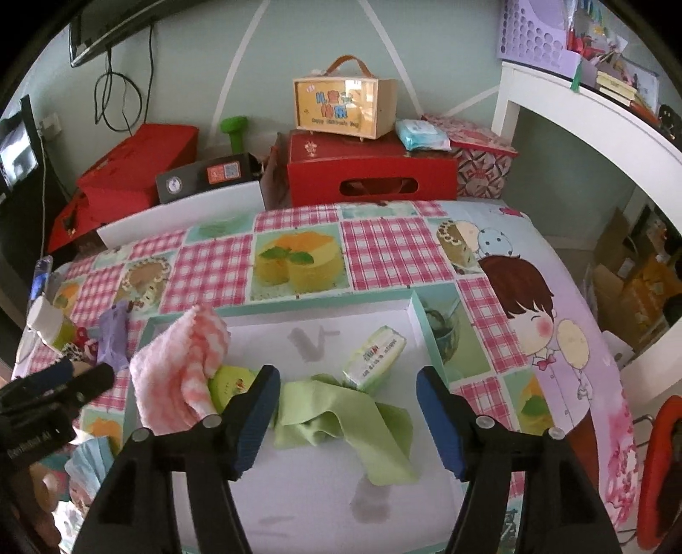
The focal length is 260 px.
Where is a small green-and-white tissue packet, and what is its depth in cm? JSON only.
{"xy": [375, 356], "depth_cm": 17.0}
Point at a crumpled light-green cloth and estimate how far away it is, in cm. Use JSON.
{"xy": [341, 409], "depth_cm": 15.2}
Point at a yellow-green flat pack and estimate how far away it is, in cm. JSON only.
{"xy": [230, 383], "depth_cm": 19.4}
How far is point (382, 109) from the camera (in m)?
0.412
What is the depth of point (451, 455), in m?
0.067
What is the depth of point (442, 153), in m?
0.446
